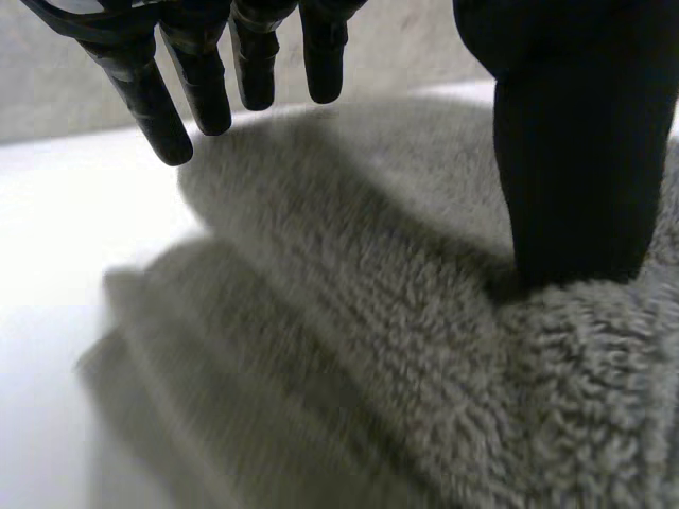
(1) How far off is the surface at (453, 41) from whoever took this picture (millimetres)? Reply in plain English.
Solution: About 728 mm from the camera.
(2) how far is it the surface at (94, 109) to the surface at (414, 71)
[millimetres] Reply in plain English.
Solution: About 495 mm, straight-line.
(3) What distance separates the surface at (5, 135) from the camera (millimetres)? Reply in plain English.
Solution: Somewhere near 475 mm.
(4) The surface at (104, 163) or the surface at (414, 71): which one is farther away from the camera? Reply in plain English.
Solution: It would be the surface at (414, 71).
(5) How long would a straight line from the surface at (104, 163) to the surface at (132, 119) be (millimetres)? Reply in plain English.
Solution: It comes to 141 mm.
